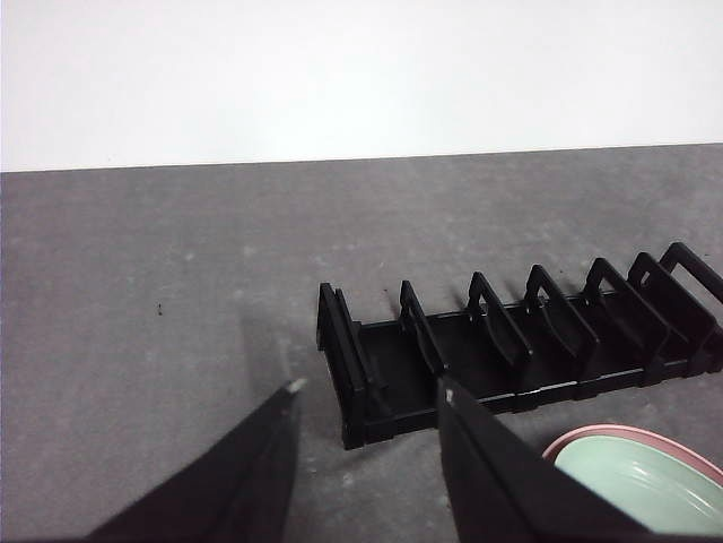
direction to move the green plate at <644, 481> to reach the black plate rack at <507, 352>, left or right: left
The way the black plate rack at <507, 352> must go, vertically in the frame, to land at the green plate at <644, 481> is down.
